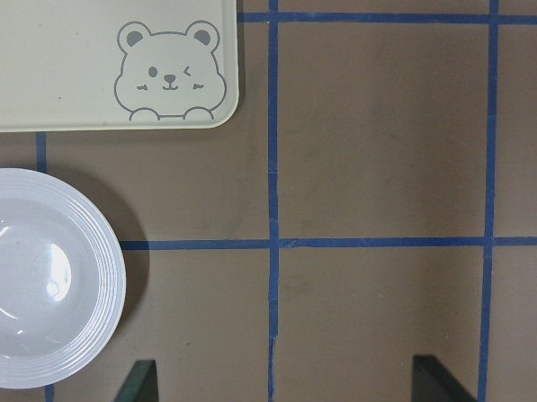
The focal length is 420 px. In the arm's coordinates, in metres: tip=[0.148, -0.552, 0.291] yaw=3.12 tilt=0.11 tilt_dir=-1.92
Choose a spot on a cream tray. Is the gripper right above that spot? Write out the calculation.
Cream tray: at (51, 64)
Going straight down, the gripper lands at: (253, 266)
Offset right in the image: about -0.206 m
Offset up in the image: about 0.220 m
Image right, in the arm's axes = (cos(yaw), sin(yaw)) = (cos(3.12), sin(3.12)) = (-1.000, 0.022)
Image up, in the arm's axes = (-sin(yaw), cos(yaw)) = (-0.022, -1.000)
Move = offset right * image right + offset up * image up = -0.206 * (-1.000, 0.022) + 0.220 * (-0.022, -1.000) = (0.201, -0.225) m
Goal = tip + move = (0.148, -0.552) + (0.201, -0.225) = (0.349, -0.777) m
Length of the move = sqrt(0.201^2 + (-0.225)^2) = 0.302 m
Lined up (within 0.02 m)? 0.302 >= 0.02, so no
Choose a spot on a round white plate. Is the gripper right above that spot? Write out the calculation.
Round white plate: at (33, 278)
Going straight down, the gripper lands at: (253, 266)
Offset right in the image: about -0.237 m
Offset up in the image: about -0.005 m
Image right, in the arm's axes = (cos(yaw), sin(yaw)) = (cos(3.12), sin(3.12)) = (-1.000, 0.022)
Image up, in the arm's axes = (-sin(yaw), cos(yaw)) = (-0.022, -1.000)
Move = offset right * image right + offset up * image up = -0.237 * (-1.000, 0.022) + (-0.005) * (-0.022, -1.000) = (0.237, 0.000) m
Goal = tip + move = (0.148, -0.552) + (0.237, 0.000) = (0.385, -0.552) m
Length of the move = sqrt(0.237^2 + 0.000^2) = 0.237 m
Lined up (within 0.02 m)? 0.237 >= 0.02, so no
